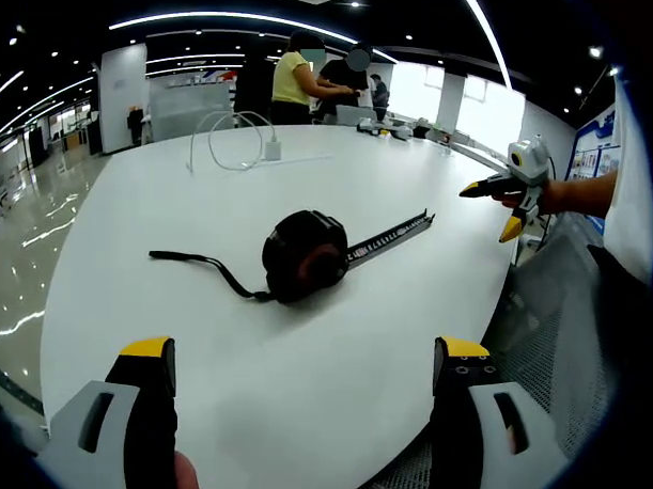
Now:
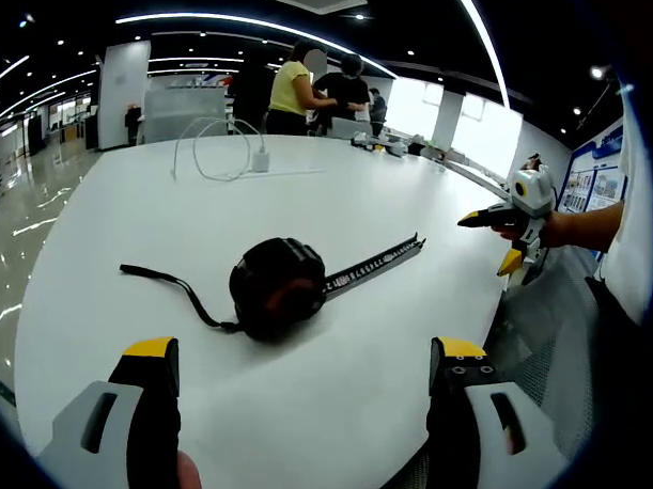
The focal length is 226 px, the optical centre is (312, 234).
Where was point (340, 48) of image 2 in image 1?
[337, 36]
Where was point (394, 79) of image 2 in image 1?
[395, 64]
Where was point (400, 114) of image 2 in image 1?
[402, 99]
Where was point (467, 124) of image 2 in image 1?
[470, 105]
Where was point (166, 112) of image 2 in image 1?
[169, 111]
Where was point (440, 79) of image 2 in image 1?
[441, 62]
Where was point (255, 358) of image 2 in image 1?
[285, 325]
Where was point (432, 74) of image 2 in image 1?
[432, 57]
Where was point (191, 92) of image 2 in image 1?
[192, 89]
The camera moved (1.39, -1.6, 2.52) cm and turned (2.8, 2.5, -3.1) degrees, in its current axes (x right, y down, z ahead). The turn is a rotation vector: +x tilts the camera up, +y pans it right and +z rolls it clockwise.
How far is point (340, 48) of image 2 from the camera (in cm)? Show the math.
In image 1: (337, 36)
Lens distortion: too large to triangulate
Depth by eye ≈ 376.5 cm
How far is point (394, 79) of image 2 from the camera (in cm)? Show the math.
In image 1: (395, 64)
Lens distortion: too large to triangulate
Depth by eye ≈ 520.5 cm
